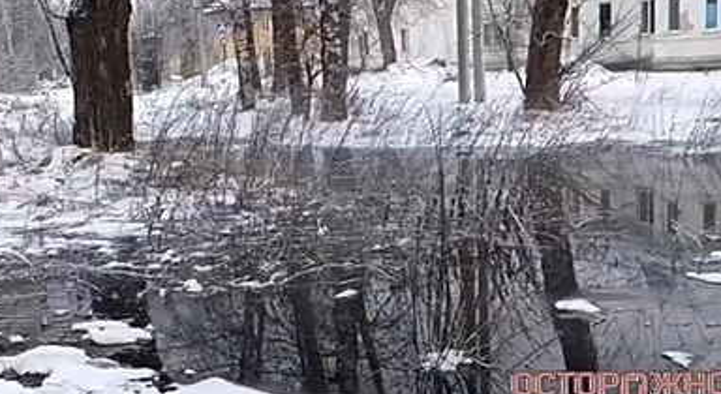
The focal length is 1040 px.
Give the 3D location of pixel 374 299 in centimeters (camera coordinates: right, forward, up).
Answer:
(8, 581, -57)

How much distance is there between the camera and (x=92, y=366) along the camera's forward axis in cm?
466

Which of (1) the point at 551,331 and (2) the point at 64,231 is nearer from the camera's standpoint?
(1) the point at 551,331

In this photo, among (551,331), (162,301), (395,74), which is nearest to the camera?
(551,331)

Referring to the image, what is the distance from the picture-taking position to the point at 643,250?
7.09 m

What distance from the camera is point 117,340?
5.17 metres

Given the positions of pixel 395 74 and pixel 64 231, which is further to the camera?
pixel 395 74

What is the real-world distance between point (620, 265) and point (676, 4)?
83.2ft

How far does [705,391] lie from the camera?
4164mm

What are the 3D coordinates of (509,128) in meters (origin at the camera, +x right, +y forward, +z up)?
(1.55, 11.08, 0.71)

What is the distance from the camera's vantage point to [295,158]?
991 cm

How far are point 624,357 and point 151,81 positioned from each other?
2231 cm

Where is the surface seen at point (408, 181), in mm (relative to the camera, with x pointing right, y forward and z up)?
(419, 9300, 140)

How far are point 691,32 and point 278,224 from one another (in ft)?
79.2

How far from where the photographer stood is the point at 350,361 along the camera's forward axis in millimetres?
4745

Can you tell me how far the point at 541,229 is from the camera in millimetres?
7610

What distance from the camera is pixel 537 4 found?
15503 millimetres

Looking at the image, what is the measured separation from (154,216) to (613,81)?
55.0 feet

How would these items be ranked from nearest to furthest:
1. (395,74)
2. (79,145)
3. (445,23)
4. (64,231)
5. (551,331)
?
(551,331), (64,231), (79,145), (395,74), (445,23)

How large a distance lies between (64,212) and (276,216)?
2216 millimetres

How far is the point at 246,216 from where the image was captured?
8342 millimetres

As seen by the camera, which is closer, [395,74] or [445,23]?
[395,74]

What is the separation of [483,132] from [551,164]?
743 mm
